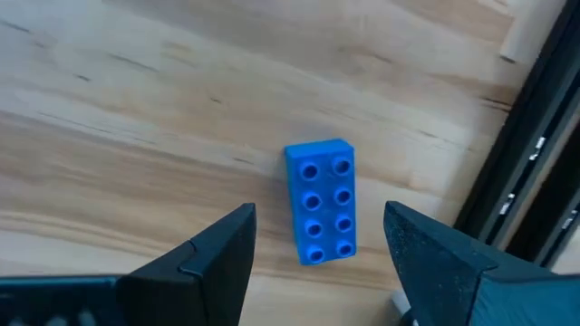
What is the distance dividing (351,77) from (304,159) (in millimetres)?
52

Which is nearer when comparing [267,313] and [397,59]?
[397,59]

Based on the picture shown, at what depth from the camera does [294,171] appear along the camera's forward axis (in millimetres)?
145

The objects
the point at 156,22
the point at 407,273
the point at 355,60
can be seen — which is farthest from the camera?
the point at 355,60

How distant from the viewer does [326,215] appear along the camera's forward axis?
155 millimetres

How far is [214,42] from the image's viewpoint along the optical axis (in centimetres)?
13.7

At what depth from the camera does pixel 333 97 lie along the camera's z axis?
15.8cm

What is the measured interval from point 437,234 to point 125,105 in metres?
0.141

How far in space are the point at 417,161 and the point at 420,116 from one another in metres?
0.028

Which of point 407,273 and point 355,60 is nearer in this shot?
point 407,273

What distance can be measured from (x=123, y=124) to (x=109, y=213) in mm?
49

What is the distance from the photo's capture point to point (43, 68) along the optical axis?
127 millimetres

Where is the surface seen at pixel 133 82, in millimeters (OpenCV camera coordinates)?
(-76, -38, 136)

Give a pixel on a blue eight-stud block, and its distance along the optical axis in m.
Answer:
(321, 200), 0.150 m

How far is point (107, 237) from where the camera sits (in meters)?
0.157

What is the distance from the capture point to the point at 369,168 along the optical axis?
0.577ft

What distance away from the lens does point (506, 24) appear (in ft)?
0.538

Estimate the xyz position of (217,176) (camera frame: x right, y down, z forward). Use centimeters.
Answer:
(-4.2, 0.7, 15.9)
